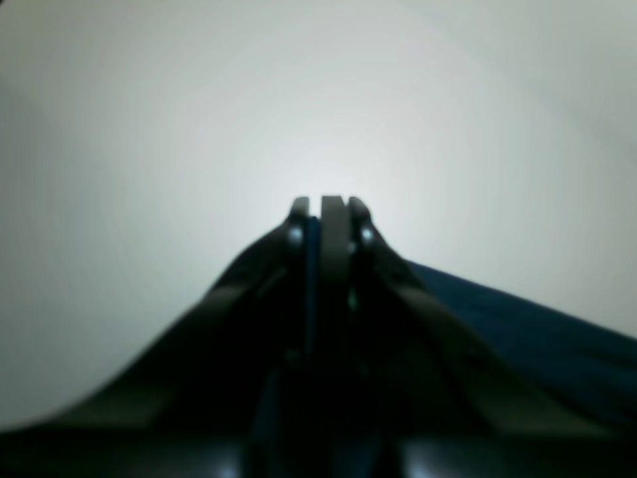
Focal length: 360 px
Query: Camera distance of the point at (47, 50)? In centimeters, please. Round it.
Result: 28 cm from the camera.
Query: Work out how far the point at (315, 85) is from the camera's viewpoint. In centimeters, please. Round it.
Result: The camera is 26 cm from the point at (315, 85).
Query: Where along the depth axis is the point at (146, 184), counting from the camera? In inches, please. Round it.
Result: Roughly 9 in from the viewpoint.
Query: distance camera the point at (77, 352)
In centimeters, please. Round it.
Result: The point at (77, 352) sits about 18 cm away.
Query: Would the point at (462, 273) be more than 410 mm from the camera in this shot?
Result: no
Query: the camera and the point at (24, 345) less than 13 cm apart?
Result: no
